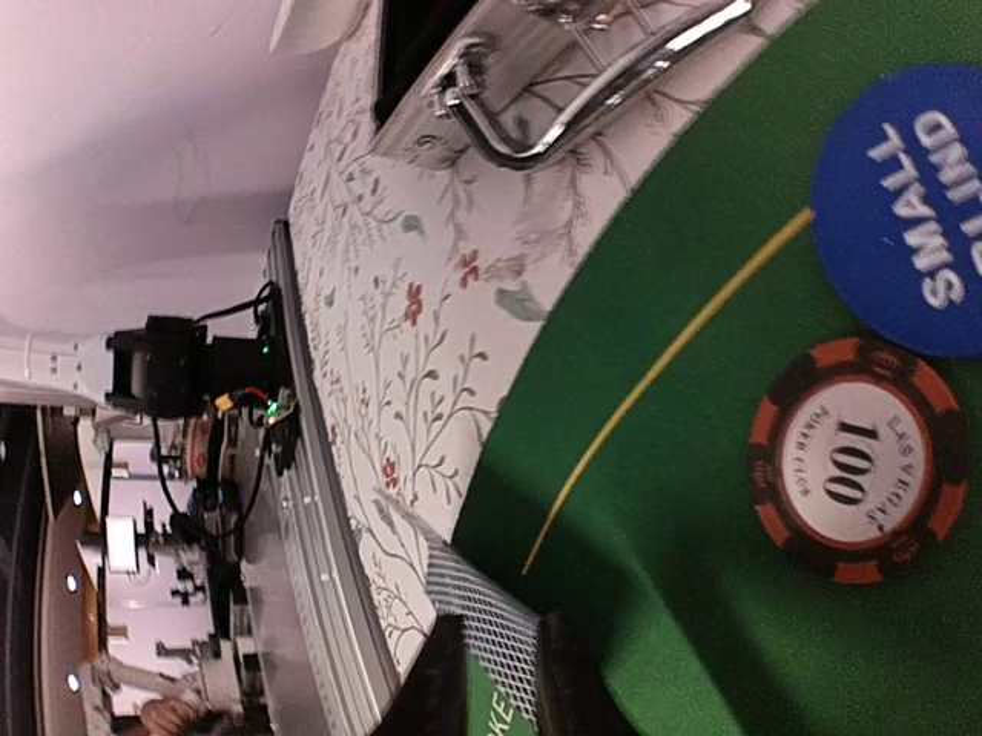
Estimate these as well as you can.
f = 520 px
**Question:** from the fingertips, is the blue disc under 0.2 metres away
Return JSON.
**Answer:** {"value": true}

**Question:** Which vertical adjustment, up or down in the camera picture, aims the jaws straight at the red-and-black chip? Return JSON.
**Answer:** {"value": "up"}

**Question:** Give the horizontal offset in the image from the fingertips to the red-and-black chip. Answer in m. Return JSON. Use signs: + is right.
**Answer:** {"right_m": 0.057}

